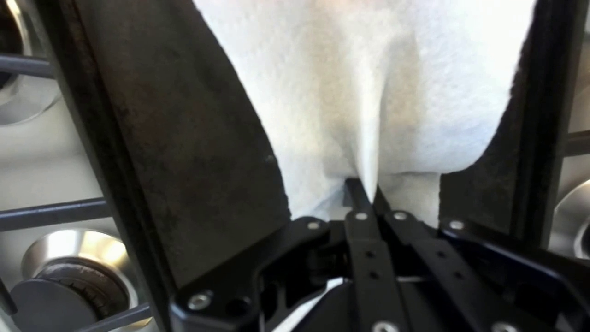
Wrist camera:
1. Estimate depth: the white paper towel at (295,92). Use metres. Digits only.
0.144
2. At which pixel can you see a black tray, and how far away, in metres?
(185,152), 0.167 m
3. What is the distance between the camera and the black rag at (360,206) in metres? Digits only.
Not in the image
